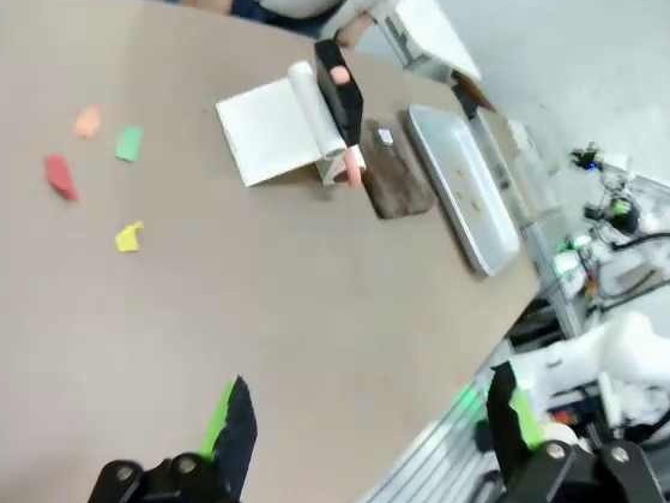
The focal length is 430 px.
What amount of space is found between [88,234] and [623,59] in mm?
3855

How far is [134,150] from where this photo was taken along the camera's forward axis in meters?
0.354

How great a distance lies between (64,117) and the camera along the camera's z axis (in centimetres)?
30.9

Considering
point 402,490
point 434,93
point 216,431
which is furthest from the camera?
point 434,93

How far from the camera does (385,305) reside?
0.537 meters

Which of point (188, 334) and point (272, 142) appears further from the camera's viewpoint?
point (272, 142)

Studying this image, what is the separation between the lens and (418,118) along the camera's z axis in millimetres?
840

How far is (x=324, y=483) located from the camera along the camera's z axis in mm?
366

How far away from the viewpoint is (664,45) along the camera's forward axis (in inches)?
98.31

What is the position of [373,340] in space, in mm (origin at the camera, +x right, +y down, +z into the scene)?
(44, 102, 495)

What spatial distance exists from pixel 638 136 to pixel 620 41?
80.0 centimetres

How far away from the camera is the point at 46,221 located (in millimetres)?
273

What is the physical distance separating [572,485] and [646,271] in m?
2.566

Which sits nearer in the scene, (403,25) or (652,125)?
(403,25)

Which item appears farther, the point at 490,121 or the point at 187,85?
the point at 490,121

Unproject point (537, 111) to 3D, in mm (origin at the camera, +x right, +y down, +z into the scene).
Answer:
(1726, -1189, 3307)

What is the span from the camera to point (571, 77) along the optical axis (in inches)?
120.61

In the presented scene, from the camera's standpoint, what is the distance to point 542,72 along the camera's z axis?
3199 mm

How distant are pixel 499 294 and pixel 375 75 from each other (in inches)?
19.43

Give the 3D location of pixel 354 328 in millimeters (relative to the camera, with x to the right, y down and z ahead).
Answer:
(21, 85, 480)

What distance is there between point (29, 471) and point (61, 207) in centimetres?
19.3

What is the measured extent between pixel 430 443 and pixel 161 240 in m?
0.604

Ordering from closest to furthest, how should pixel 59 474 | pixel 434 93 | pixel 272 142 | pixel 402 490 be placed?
pixel 59 474 < pixel 272 142 < pixel 402 490 < pixel 434 93
